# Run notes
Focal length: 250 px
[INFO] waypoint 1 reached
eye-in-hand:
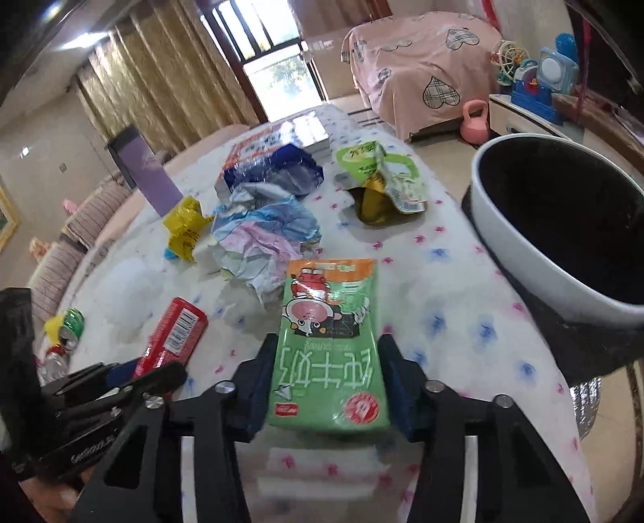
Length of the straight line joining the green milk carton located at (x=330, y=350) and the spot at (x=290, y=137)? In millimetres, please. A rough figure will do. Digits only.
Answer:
317
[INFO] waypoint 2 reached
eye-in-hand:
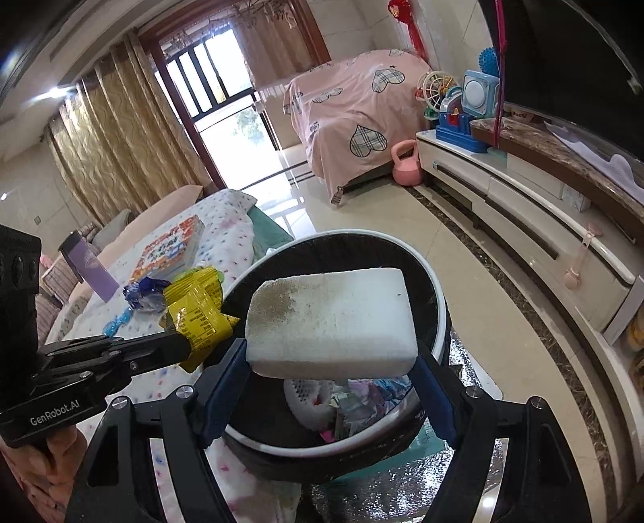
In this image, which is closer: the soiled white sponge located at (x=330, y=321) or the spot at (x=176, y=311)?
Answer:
soiled white sponge located at (x=330, y=321)
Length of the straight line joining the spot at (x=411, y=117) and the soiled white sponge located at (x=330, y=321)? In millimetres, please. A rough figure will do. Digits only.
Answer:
1331
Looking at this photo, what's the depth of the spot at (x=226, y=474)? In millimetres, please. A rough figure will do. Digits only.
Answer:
128
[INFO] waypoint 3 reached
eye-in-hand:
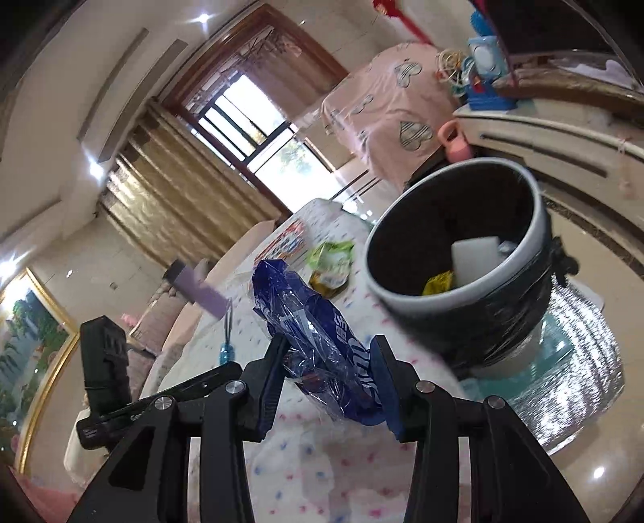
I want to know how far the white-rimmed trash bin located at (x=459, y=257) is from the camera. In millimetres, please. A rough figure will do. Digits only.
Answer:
204
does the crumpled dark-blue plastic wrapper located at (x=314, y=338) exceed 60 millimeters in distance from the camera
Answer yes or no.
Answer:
Yes
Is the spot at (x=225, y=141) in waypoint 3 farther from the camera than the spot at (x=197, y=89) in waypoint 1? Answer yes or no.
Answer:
Yes
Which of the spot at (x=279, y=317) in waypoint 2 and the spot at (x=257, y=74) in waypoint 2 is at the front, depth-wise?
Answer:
spot at (x=279, y=317) in waypoint 2
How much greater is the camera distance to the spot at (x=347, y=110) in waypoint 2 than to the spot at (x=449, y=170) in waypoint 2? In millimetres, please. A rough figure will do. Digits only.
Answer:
258
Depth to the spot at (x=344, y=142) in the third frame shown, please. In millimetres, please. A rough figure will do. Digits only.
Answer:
1812
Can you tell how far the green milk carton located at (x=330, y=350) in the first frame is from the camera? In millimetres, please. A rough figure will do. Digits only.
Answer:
100
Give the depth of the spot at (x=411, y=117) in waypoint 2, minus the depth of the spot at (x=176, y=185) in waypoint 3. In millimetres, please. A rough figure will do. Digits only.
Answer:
-994
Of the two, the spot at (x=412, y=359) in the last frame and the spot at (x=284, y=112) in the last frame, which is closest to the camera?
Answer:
spot at (x=412, y=359) in the last frame
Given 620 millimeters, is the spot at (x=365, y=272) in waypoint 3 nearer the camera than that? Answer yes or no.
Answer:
Yes
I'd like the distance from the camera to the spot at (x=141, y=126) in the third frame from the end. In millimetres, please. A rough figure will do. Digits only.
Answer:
1530
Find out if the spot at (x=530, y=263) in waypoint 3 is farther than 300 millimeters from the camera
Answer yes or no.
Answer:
No
